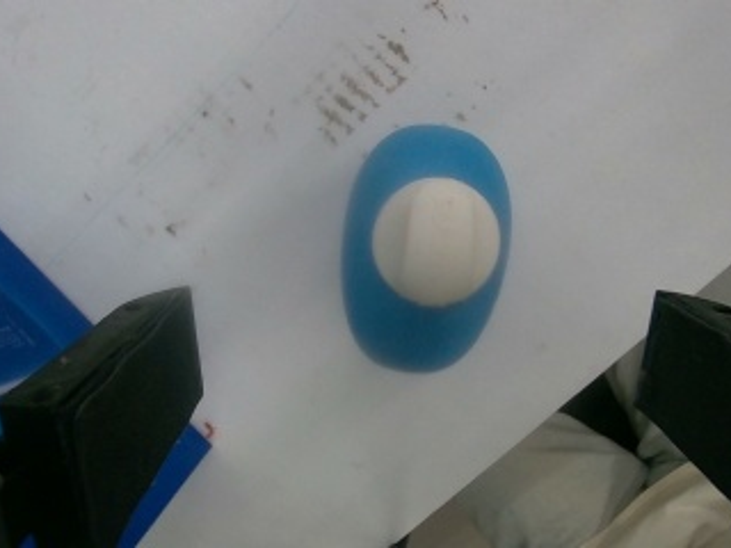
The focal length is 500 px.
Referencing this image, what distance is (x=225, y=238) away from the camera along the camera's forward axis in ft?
1.044

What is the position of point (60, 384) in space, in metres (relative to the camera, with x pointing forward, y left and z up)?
(0.065, 0.040, -0.015)

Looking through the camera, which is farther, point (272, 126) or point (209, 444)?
point (209, 444)

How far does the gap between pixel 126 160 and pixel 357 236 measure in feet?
0.775

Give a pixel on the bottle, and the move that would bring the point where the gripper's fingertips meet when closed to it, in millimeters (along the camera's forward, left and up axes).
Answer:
(428, 245), offset (7, -5, 15)

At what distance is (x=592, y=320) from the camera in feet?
1.037

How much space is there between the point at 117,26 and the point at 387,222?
0.277 m

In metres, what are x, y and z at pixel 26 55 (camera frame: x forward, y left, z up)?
(0.308, 0.212, 0.136)

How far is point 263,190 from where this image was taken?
313 millimetres

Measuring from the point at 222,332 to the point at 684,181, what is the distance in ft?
1.004

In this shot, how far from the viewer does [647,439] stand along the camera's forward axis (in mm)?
504

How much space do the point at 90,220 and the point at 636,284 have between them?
35.2 centimetres

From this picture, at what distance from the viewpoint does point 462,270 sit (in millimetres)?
123

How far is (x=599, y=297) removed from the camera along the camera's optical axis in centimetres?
31.4

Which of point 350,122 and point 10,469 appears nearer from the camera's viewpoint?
point 10,469

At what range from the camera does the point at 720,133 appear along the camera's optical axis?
0.298 m

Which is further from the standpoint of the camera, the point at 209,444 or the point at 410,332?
the point at 209,444

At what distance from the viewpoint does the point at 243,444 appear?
1.099 ft
